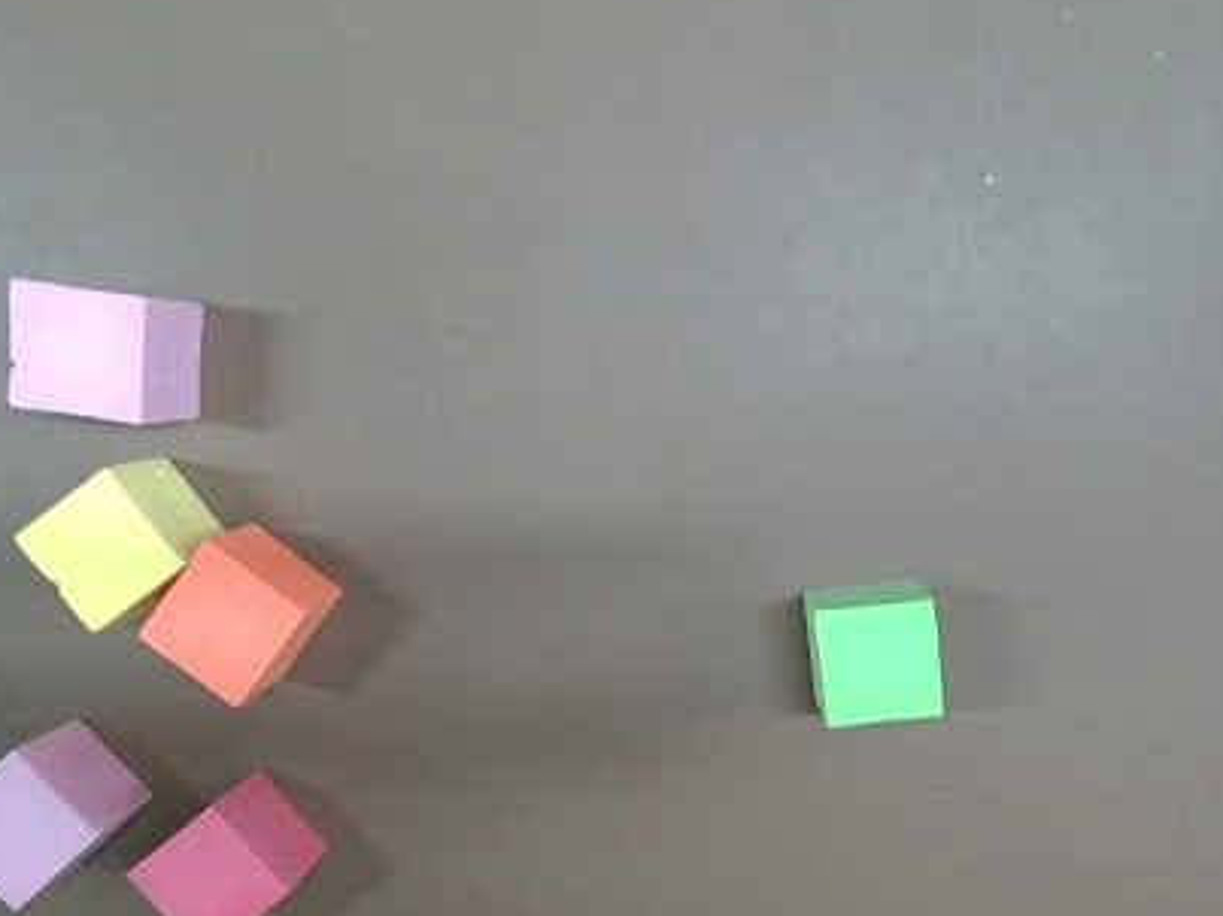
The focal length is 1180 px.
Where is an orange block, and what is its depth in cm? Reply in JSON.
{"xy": [235, 617], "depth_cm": 57.1}
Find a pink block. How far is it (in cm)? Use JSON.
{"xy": [235, 859], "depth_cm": 59.2}
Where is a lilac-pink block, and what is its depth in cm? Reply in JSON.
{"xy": [62, 796], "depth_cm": 58.4}
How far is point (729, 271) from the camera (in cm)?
60.0
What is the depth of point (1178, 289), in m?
0.604
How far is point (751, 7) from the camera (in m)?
0.577
